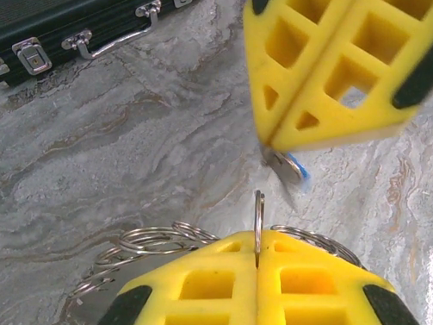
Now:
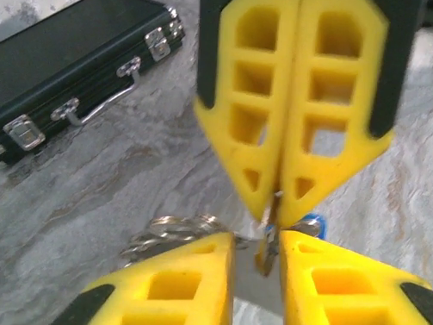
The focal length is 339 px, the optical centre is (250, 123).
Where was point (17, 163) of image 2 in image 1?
[19, 85]
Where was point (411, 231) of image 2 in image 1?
[406, 225]
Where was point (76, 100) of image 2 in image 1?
[89, 32]
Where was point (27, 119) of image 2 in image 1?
[37, 42]
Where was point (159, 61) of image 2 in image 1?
[179, 8]
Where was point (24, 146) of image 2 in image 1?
[30, 70]
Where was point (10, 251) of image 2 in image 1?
[8, 173]
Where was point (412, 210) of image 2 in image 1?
[410, 206]
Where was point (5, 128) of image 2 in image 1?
[14, 48]
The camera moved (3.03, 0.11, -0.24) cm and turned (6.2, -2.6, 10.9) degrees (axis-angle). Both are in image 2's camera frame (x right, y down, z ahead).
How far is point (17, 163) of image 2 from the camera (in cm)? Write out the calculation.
In image 1: (19, 85)
Lens distortion: small
Corrected for the turn = (19, 85) rotated by (-6.2, 2.6, -10.9) degrees = (41, 164)
Shift in x = 41 - 17 = 24 px
Pixels from centre = 41 - 250 = -209 px
Depth = (focal length * move right - pixels from centre * move ahead) / shift = (339 * 3.03 - (-209) * (-0.24)) / 24 = (1027.17 - 50.16) / 24 = 977.01 / 24 = 40.7 cm
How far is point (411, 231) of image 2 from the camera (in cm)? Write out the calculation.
In image 1: (406, 225)
Lens distortion: small
Corrected for the turn = (406, 225) rotated by (-6.2, 2.6, -10.9) degrees = (452, 234)
Shift in x = 452 - 411 = 41 px
Pixels from centre = 452 - 250 = 202 px
Depth = (focal length * move right - pixels from centre * move ahead) / shift = (339 * 3.03 - 202 * (-0.24)) / 41 = (1027.17 - (-48.48)) / 41 = 1075.65 / 41 = 26.2 cm
